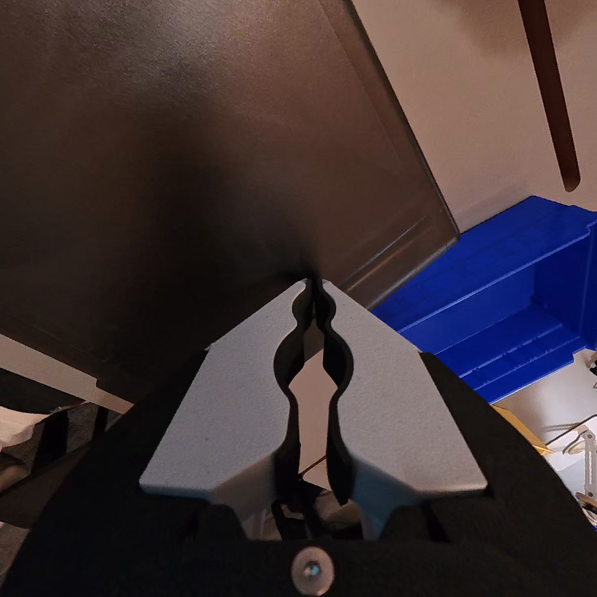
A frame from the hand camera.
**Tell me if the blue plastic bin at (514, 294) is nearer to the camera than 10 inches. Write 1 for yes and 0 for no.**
0

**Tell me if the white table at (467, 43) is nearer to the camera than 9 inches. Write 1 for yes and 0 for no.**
0

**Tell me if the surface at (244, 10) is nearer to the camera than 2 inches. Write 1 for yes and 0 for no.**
0

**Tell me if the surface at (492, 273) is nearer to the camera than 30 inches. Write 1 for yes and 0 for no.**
1

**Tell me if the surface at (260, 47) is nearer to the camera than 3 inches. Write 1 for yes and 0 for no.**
0

